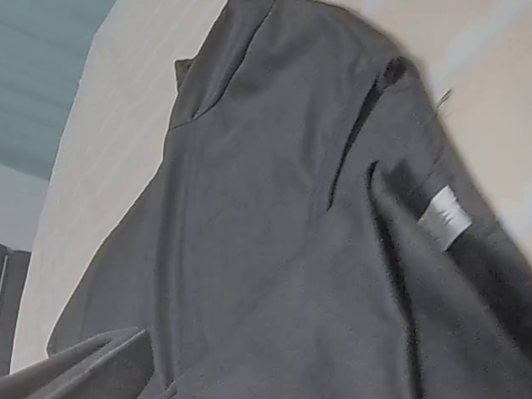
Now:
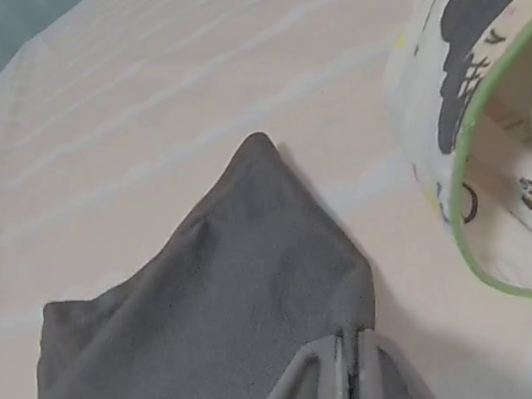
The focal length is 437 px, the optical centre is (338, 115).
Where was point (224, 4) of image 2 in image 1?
out of view
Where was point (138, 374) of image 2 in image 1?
[215, 58]
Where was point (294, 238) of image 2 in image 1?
out of view
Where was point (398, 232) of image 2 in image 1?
out of view
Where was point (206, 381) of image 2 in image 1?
[235, 41]
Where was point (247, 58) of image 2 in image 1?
out of view
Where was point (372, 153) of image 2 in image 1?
out of view
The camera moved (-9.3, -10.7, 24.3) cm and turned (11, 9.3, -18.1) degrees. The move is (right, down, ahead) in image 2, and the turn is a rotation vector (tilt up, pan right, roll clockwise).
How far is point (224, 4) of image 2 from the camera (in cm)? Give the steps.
In image 1: out of view, so can't triangulate
Estimated depth ≈ 36.6 cm
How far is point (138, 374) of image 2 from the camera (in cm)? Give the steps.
In image 1: (215, 58)
Lens distortion: too large to triangulate
Estimated depth ≈ 12.3 cm
